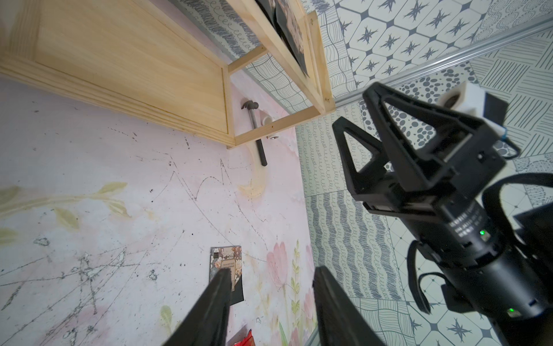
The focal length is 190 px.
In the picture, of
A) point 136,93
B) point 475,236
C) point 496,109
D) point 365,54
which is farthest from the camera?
point 365,54

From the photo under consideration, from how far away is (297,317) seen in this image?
1.717 ft

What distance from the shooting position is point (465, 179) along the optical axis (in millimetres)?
131

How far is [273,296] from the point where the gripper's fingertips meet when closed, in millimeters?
422

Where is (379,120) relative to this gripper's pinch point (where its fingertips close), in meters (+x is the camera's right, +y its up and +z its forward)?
(0.080, 0.084, 0.051)

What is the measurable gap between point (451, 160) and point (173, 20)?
45.2 centimetres

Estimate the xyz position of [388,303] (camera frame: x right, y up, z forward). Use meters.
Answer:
(0.379, -0.414, 0.634)

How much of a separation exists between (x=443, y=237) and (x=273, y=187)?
0.424 meters

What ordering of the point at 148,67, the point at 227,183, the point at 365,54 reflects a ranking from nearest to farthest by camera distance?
the point at 148,67 → the point at 227,183 → the point at 365,54

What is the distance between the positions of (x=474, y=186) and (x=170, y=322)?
34.1 centimetres

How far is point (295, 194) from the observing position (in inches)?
26.95

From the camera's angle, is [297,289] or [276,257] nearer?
[276,257]

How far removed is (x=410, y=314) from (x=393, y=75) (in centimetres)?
74.9

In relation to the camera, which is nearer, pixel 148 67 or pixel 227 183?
pixel 148 67

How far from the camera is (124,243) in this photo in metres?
0.225

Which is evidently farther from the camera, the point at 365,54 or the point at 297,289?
the point at 365,54

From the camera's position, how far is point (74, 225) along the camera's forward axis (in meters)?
0.192

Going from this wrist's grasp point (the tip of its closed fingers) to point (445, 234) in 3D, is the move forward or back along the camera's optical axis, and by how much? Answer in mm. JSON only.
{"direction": "forward", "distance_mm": 58}

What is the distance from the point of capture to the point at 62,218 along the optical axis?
186mm

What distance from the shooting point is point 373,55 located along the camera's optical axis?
0.604 meters

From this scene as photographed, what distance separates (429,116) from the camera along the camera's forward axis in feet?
0.474

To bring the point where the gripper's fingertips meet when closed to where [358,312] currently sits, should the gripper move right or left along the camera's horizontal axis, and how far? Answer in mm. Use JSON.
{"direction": "right", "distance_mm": 29}

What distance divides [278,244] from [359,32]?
0.574 meters

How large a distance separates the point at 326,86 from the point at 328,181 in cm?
53.0

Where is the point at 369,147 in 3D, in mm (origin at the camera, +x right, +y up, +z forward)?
(112, 23, 225)

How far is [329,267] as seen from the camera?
747 millimetres

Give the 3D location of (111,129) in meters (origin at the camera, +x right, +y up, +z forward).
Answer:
(-0.197, 0.045, 0.237)
